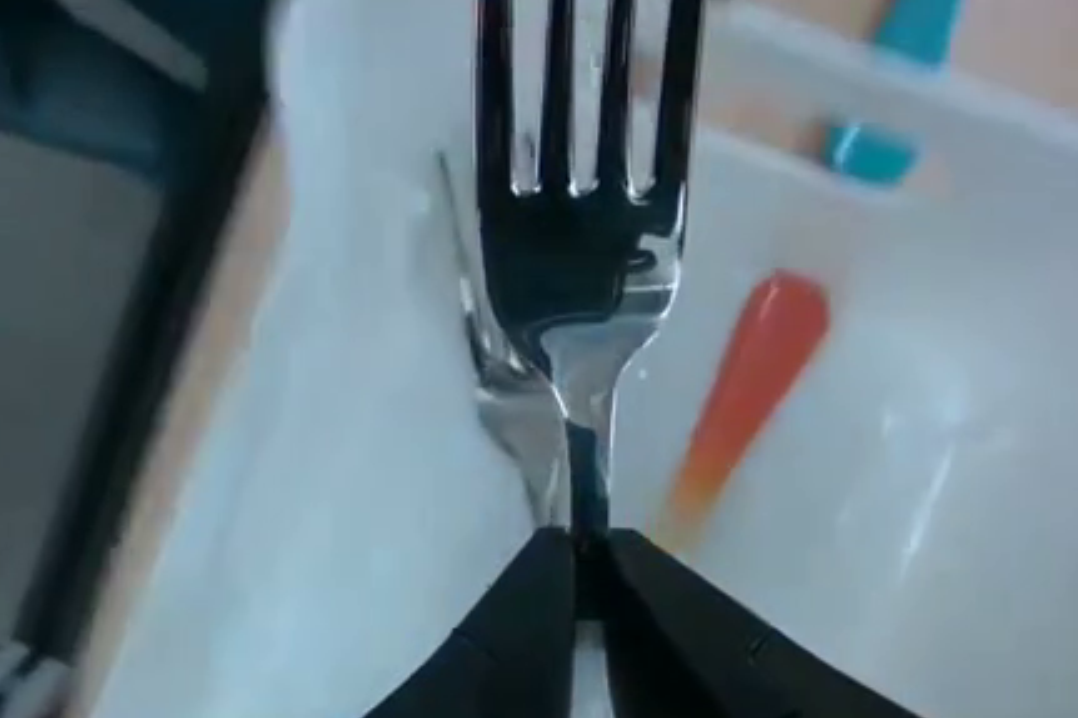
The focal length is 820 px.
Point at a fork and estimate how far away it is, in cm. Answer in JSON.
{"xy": [576, 246], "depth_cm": 9.4}
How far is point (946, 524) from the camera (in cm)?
17.4
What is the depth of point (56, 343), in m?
0.82
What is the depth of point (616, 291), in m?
0.09
